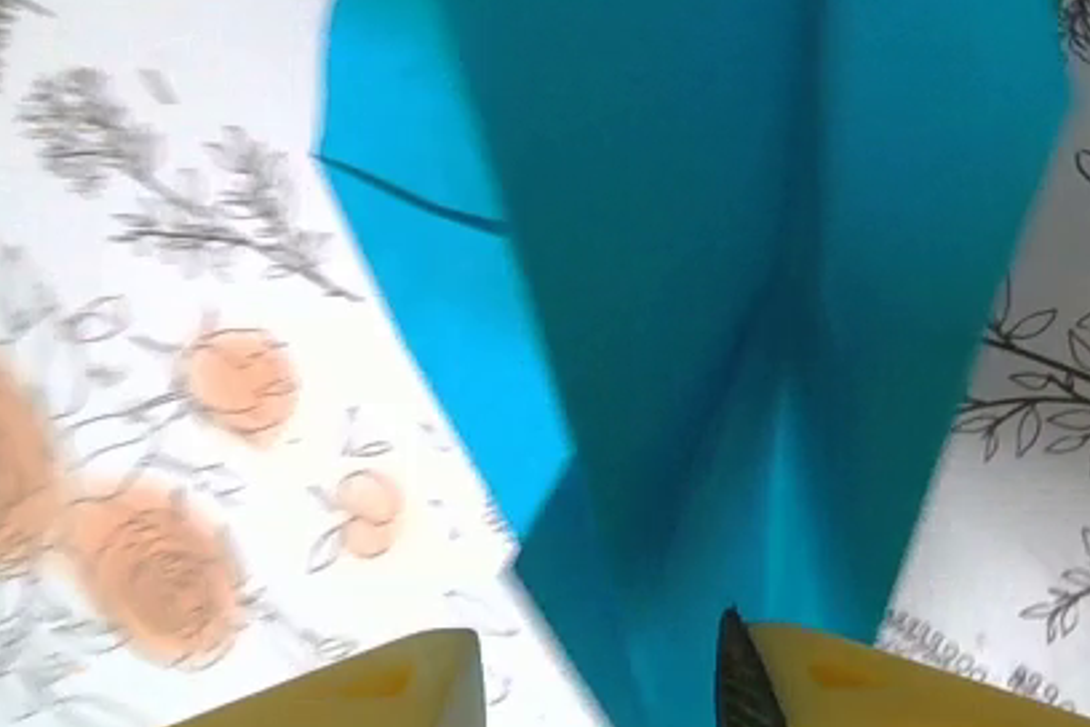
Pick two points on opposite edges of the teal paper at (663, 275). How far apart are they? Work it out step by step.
Actual size ≈ 8.0 cm
Opposite edges: (378, 275), (997, 275)
Size in the image = 997 - 378 = 619 px
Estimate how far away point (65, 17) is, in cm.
15.1
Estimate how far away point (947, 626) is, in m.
0.132
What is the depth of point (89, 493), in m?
0.167
